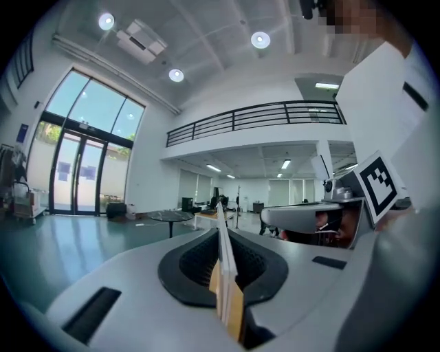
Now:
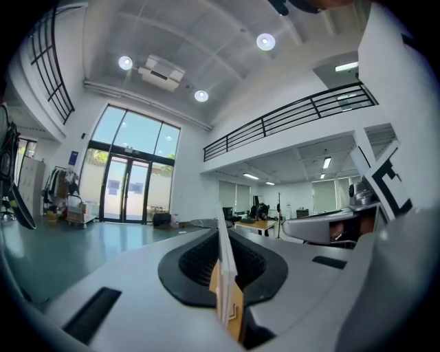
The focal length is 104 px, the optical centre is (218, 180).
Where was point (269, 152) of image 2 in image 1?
[235, 146]
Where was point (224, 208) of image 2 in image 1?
[184, 198]
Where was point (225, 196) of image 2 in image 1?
[186, 186]
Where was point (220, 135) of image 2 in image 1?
[187, 121]
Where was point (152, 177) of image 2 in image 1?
[106, 160]
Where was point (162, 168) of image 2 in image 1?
[119, 150]
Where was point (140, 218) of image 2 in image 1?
[93, 209]
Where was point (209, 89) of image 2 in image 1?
[186, 70]
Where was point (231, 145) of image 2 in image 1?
[197, 133]
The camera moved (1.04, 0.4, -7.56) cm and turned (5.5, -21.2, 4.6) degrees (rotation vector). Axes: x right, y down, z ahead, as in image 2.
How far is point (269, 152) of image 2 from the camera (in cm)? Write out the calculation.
In image 1: (235, 146)
Lens distortion: too large to triangulate
Estimated depth ~ 228.1 cm
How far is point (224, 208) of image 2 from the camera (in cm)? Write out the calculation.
In image 1: (184, 198)
Lens distortion: small
With the camera's turn undone = (184, 198) rotated by (-5.5, 21.2, -4.6) degrees = (225, 209)
Disparity in x = 225 - 224 = 1 px, too small to triangulate
Estimated depth ~ 479.0 cm
